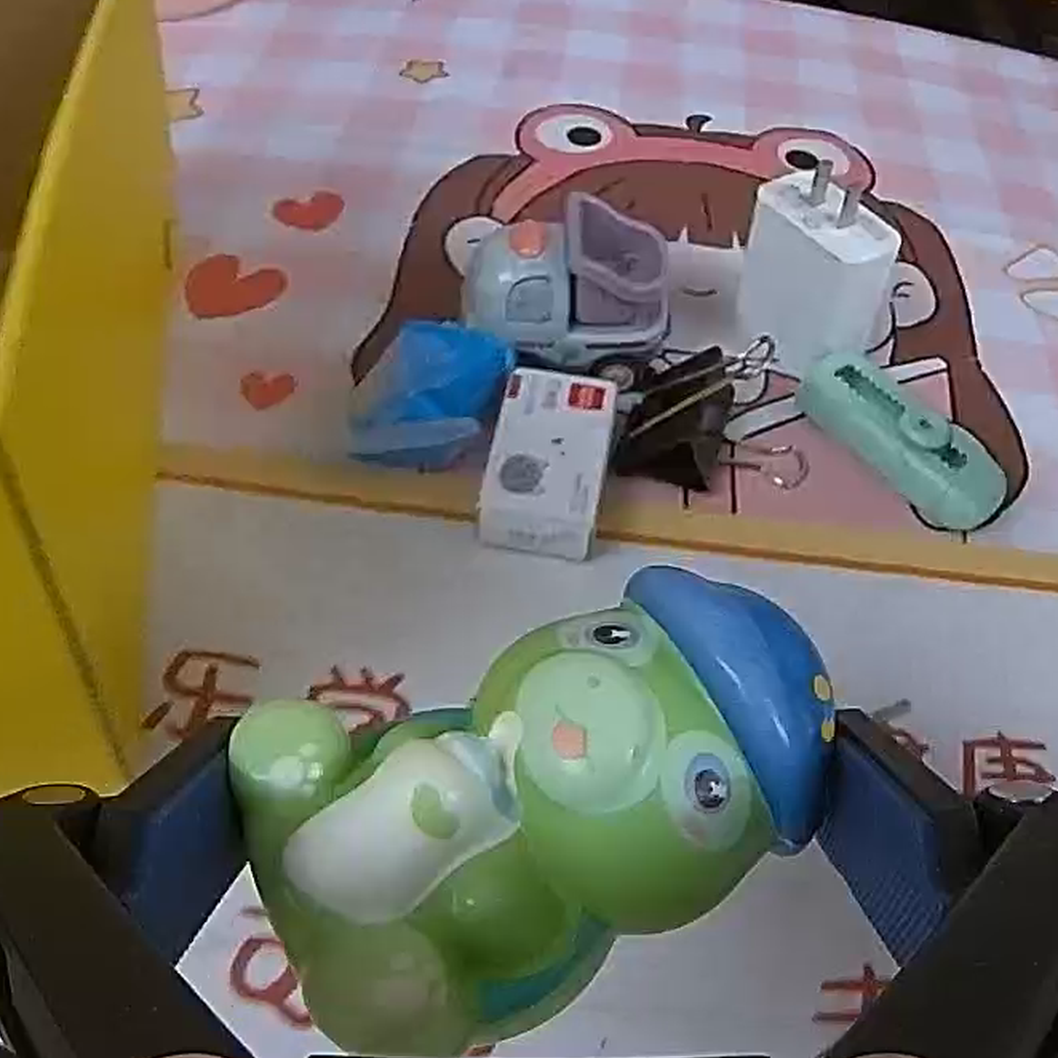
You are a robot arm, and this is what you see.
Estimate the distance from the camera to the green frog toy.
4.8 in.
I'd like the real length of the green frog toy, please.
2.6 in.
